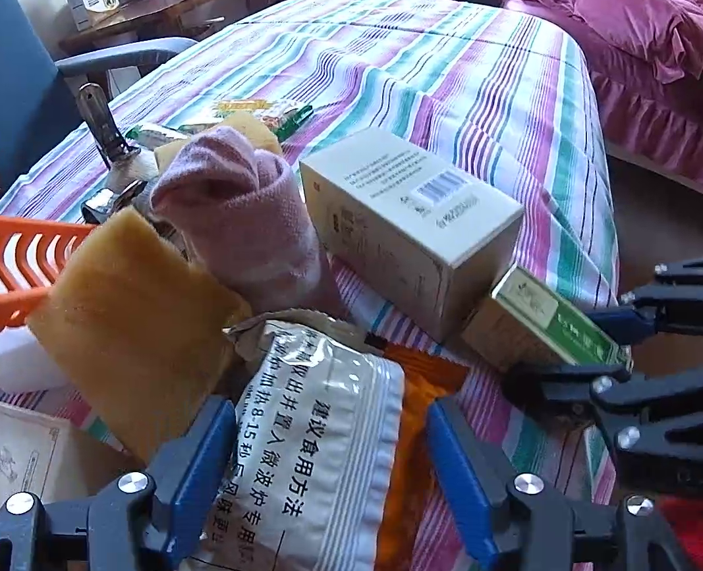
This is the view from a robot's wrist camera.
Ranking the striped bedsheet located at (x=471, y=87) and the orange slatted basket located at (x=3, y=265) by distance from the camera, which comes out farther?
Answer: the striped bedsheet
What distance is the metal-handled brush located at (x=102, y=126) from the camera at? Use cm. A rough figure will do. Say it as you would aloud.
Answer: twenty-four centimetres
I'm wondering how far the pink sock located at (x=240, y=212) is from the white block located at (x=23, y=357). Use cm. A rough figure will do. Say it as you would aloud.
Answer: fourteen centimetres
The white block located at (x=23, y=357) — depth? Use cm. A rough figure will do. Say it as you would aloud.
Answer: fifteen centimetres
What is the depth value of the point at (x=38, y=208)? Use cm. A rough figure will do. Say it as you would aloud.
Answer: twenty-nine centimetres
If I drew a straight line from the yellow sponge located at (x=135, y=324) to the silver-white food packet located at (x=319, y=495), how long would it be? Use cm. A rough figure will do. Say it as you would aloud.
Answer: nine centimetres
What distance is the point at (x=54, y=41) from the camera at? Use cm. A rough figure will do. Say it as you would aloud.
Answer: eighty-one centimetres
How far into the scene is the point at (x=100, y=551), counting from the camera? Use cm. A rough figure will do. Say it as you would aloud.
Answer: five centimetres
